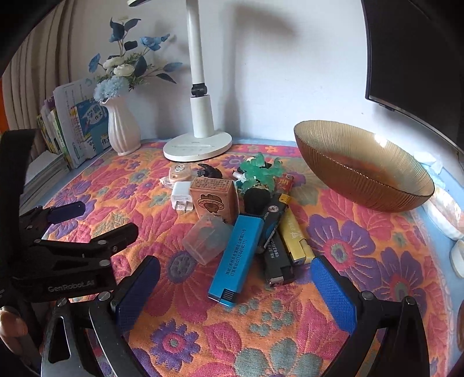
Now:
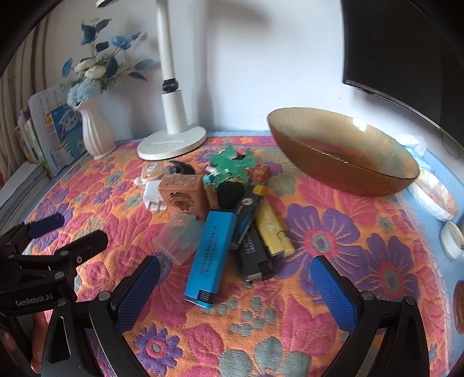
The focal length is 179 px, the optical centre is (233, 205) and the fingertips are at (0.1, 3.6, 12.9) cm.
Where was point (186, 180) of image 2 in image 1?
[217, 183]
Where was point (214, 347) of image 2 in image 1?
[231, 345]
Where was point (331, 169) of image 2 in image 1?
[351, 183]
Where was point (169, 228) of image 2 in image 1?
[197, 228]
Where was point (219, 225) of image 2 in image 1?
[247, 229]
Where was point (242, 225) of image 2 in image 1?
[268, 231]
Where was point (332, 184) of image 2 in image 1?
[352, 197]
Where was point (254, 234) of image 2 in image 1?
[278, 240]
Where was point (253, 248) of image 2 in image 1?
[277, 253]
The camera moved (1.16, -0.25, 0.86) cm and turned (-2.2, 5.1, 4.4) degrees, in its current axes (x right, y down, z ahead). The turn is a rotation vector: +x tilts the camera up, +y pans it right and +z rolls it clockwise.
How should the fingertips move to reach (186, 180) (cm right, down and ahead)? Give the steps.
Same point in image 1: (217, 183)
Lens distortion: too large to triangulate
Estimated depth ≈ 15.7 cm
Right of the camera ≈ -4.3 cm
Down from the camera ≈ -2.3 cm
Offset = (right, down, depth) - fingertips = (-4.3, -2.3, 15.7) - (0.1, 3.6, 12.9) = (-4.4, -5.9, 2.8) cm
Would closing now pinch that exact spot? no
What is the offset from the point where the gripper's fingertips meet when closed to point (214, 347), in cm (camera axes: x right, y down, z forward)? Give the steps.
Same point in image 1: (231, 345)
Lens distortion: too large to triangulate
Estimated depth ≈ 10.0 cm
Right of the camera ≈ -1.4 cm
Down from the camera ≈ 10.4 cm
Offset = (right, down, depth) - fingertips = (-1.4, 10.4, 10.0) - (0.1, 3.6, 12.9) = (-1.5, 6.8, -2.9) cm
Would closing now pinch that exact spot? no
